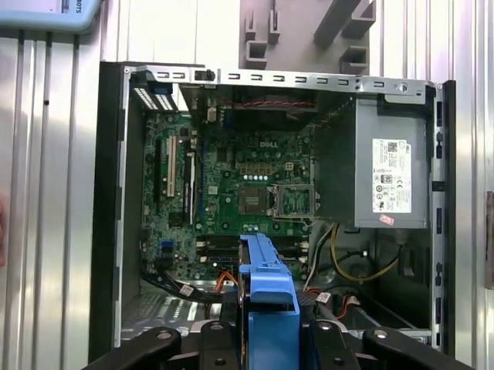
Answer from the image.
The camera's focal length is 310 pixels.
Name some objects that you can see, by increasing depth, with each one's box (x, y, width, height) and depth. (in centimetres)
- gray power supply: [316, 97, 112, 132], 32.2 cm
- open computer case: [90, 62, 365, 297], 33.2 cm
- green motherboard: [141, 113, 174, 167], 44.9 cm

